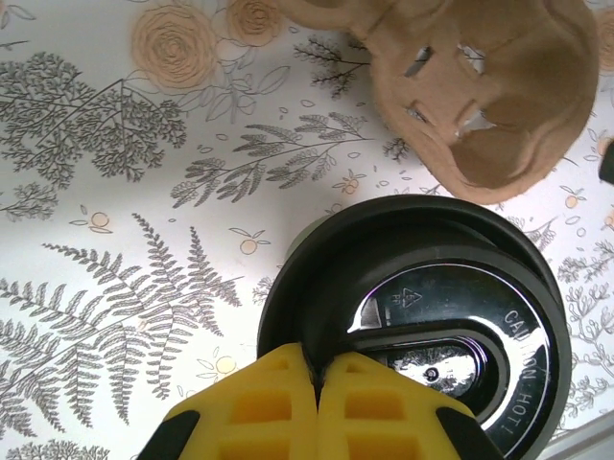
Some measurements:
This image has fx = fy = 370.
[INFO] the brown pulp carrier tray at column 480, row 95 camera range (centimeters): 21.3
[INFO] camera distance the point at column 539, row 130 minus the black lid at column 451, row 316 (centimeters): 8.9
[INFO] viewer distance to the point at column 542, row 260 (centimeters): 10.4
